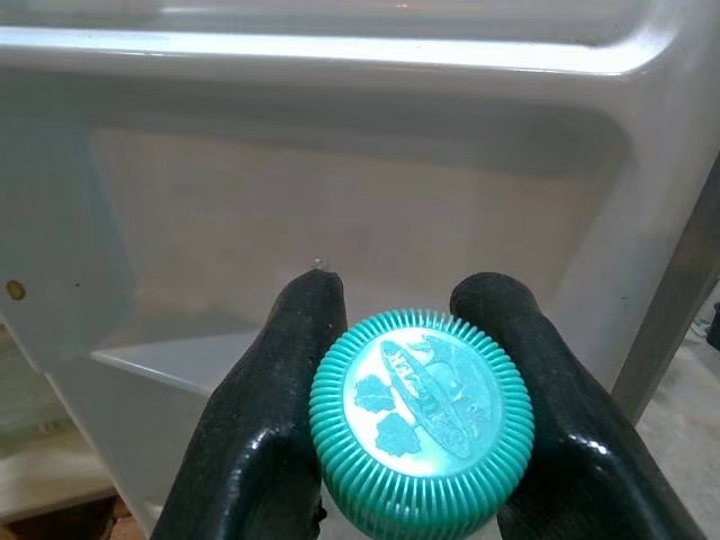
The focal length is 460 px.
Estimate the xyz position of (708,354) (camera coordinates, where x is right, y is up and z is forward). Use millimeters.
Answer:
(885, -229, 1144)

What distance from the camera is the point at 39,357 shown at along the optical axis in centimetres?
31.9

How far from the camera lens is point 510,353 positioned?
7.3 centimetres

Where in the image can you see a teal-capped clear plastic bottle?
[419,417]

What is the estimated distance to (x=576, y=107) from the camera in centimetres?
13.1

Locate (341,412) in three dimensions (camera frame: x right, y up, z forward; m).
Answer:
(-0.002, -0.020, 0.063)

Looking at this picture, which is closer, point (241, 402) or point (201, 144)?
point (241, 402)

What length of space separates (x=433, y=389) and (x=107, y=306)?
34.0 centimetres

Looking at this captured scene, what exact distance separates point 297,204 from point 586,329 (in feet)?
0.51

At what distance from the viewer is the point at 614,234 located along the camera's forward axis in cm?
16.3

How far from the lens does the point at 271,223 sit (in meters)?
0.27

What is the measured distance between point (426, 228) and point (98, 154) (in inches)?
8.28

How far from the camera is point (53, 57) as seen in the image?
0.19 m

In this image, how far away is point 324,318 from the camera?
80mm

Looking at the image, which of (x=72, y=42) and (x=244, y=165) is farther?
(x=244, y=165)

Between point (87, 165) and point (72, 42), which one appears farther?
point (87, 165)

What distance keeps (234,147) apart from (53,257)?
161mm

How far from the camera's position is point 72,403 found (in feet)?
1.15
